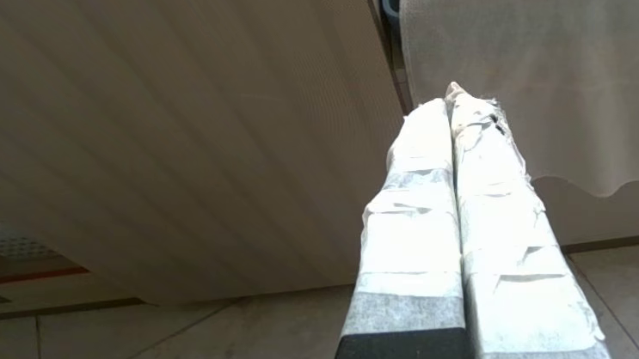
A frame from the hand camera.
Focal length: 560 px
more distant of pixel x=193, y=55 / pixel x=64, y=220: pixel x=64, y=220
pixel x=172, y=94 distance from lens (centimetres): 40
depth of pixel x=97, y=193 (centimetres): 53
